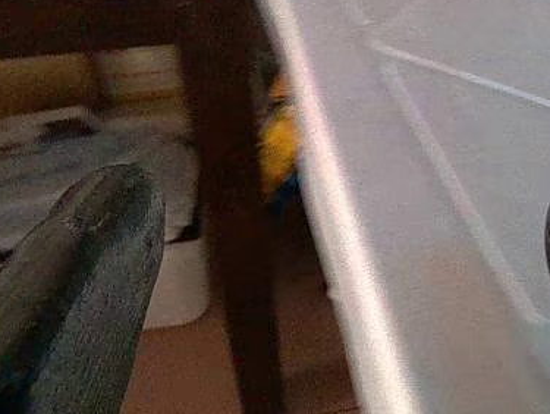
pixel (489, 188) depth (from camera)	16.3 cm
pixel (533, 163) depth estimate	17.0 cm
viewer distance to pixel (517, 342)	12.4 cm
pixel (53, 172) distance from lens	94.8 cm
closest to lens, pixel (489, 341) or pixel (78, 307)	Pixel (78, 307)
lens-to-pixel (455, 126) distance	18.7 cm
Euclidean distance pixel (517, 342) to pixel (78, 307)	9.3 cm
